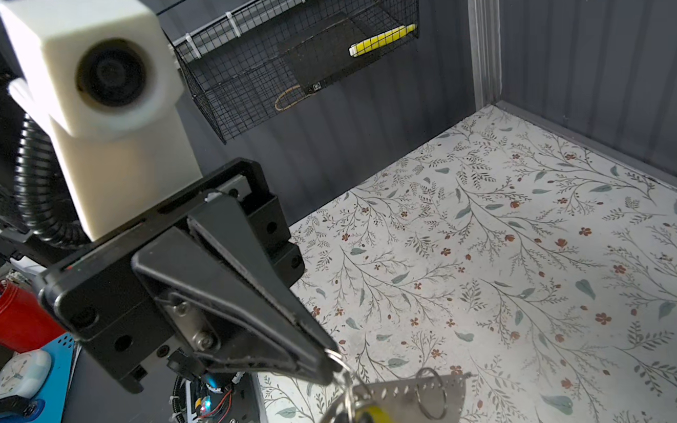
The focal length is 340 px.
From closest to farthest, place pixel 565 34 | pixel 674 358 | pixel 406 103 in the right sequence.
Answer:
1. pixel 674 358
2. pixel 565 34
3. pixel 406 103

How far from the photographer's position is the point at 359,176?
883mm

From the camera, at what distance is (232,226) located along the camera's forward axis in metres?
0.140

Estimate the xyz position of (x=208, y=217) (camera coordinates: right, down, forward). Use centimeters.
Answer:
(-5.2, 0.3, 14.2)

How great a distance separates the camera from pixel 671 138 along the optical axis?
525 millimetres

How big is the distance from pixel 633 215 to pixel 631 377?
0.246m

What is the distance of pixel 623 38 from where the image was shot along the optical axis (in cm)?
53.2

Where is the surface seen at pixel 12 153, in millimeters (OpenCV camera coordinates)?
(-151, -24, 171)

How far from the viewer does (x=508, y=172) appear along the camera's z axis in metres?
0.659

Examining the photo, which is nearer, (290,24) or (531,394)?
(531,394)

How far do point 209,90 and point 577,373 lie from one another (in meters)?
0.697

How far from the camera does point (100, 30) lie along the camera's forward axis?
0.330 ft

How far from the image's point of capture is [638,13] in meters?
0.499

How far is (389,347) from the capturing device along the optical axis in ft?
1.660

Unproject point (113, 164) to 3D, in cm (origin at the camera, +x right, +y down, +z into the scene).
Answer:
(-8.2, -1.5, 13.3)

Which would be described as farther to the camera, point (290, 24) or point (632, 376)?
point (290, 24)

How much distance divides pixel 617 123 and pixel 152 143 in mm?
748

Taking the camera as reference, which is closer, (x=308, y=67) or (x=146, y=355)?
(x=146, y=355)

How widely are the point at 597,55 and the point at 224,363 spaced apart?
728 millimetres

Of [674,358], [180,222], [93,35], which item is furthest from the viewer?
[674,358]

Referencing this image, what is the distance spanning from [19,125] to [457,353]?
0.483 m

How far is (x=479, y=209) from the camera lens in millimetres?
624

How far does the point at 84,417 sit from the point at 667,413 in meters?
0.881
